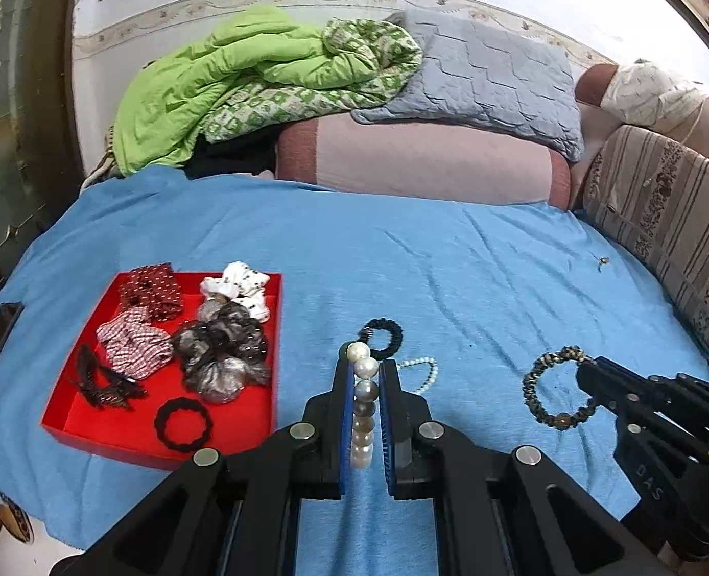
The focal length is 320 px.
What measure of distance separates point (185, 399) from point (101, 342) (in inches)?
4.85

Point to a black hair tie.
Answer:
(183, 424)

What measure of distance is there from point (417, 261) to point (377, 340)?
180 mm

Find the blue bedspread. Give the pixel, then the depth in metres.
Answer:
[421, 263], 0.476 metres

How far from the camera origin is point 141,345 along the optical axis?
255 mm

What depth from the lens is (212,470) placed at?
63mm

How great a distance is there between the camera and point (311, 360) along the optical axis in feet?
1.039

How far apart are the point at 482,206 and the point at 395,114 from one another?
0.302 m

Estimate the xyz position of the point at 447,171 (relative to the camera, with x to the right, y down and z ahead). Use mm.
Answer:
(222, -281, 695)

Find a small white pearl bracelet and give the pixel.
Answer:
[423,373]

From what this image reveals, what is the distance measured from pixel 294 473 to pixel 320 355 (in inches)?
10.12

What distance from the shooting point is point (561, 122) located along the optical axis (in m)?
0.646

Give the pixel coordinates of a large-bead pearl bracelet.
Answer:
(362, 406)

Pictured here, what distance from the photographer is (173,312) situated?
0.327m

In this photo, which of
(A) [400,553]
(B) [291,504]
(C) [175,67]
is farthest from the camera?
(C) [175,67]

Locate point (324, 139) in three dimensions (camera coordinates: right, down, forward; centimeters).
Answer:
(-7.2, -34.1, 66.3)

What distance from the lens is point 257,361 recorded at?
0.277m

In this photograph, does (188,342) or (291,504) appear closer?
(291,504)

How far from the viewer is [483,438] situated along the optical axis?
25.0 centimetres

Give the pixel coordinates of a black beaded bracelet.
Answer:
(382, 337)

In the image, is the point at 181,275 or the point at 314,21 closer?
the point at 181,275

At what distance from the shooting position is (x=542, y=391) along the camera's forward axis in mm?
291
